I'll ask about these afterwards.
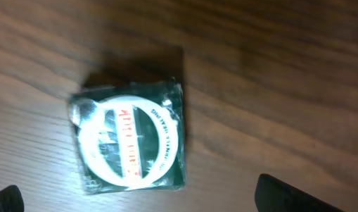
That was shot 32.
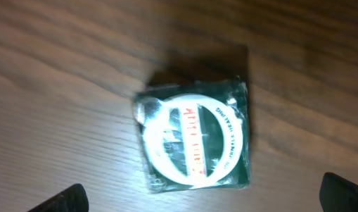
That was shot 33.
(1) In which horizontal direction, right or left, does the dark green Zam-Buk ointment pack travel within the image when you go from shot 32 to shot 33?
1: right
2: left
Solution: 1
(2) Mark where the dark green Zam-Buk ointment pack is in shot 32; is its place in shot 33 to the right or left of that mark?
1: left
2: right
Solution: 2
